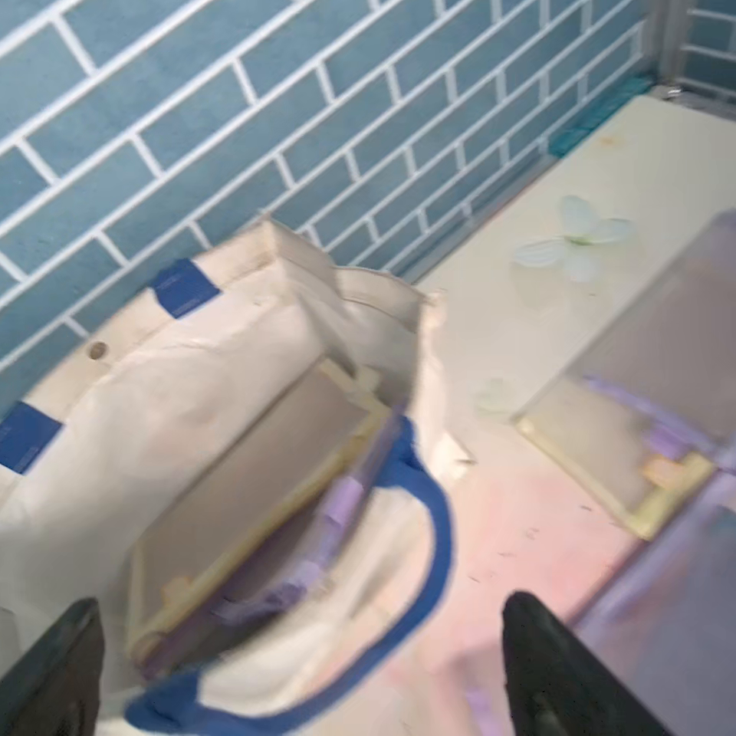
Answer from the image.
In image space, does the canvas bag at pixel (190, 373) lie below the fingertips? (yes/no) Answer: no
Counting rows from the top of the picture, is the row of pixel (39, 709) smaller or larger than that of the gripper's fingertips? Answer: larger
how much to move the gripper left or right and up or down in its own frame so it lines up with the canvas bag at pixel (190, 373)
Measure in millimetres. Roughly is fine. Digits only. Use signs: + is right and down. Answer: -90, 143
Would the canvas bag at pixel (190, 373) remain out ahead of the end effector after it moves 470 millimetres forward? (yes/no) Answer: no
